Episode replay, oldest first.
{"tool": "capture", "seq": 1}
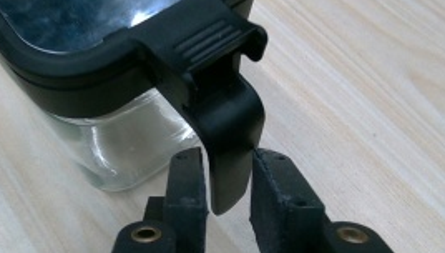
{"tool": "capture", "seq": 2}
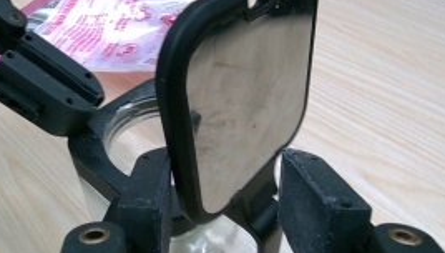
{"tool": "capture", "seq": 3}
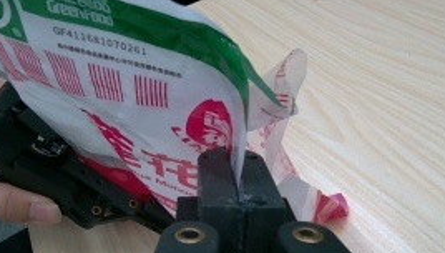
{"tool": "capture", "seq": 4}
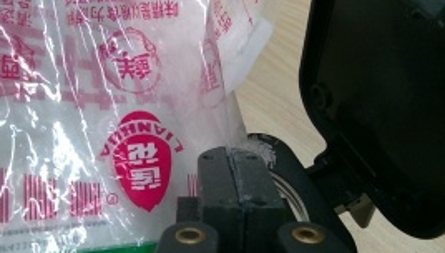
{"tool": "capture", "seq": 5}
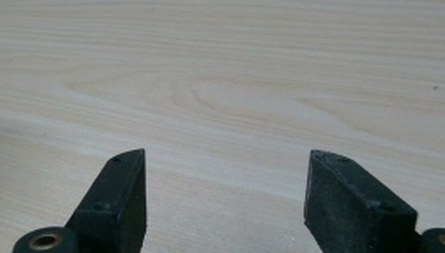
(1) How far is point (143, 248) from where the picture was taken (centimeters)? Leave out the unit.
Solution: 16.2
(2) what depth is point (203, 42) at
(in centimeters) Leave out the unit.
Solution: 27.2
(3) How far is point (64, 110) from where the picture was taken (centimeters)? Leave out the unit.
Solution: 23.4
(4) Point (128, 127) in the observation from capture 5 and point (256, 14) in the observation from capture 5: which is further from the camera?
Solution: point (256, 14) in the observation from capture 5
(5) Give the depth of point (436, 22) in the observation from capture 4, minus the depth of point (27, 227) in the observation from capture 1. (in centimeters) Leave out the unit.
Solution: -5.9
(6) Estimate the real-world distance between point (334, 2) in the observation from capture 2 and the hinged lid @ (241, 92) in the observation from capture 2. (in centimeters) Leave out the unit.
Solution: 41.6
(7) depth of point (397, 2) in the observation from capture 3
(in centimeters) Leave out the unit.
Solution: 41.8
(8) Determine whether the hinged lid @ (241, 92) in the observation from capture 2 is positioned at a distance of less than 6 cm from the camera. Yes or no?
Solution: No
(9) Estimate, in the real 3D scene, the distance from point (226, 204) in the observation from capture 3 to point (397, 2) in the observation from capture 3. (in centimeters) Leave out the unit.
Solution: 41.6
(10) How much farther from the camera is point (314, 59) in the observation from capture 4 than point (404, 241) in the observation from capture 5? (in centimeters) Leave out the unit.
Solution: 6.0
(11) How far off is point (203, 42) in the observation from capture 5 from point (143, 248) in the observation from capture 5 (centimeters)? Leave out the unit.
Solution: 16.3
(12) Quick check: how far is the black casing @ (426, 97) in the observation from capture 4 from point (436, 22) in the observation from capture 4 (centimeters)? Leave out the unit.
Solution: 1.8
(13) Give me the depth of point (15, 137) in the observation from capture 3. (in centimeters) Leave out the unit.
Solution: 18.0
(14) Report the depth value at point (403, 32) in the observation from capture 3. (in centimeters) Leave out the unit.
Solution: 37.7
